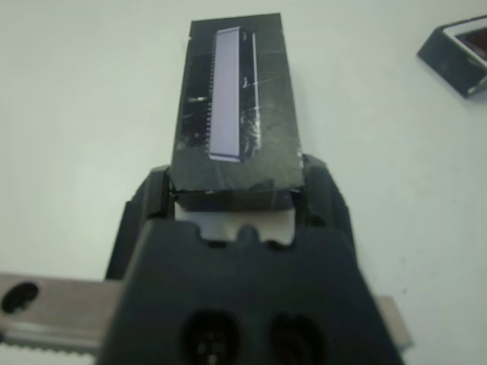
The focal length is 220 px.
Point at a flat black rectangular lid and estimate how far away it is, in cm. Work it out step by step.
Position in the image: (235, 144)
Endpoints: (179, 110), (293, 101)
Size in the image = sqrt((293 - 179)^2 + (110 - 101)^2) = 114 px
Actual size ≈ 5.2 cm
Depth = focal length * actual size / size in the image = 220 * 5.2 / 114 = 10.0 cm
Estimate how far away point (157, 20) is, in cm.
20.5
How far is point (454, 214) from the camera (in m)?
0.111
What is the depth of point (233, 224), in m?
0.108
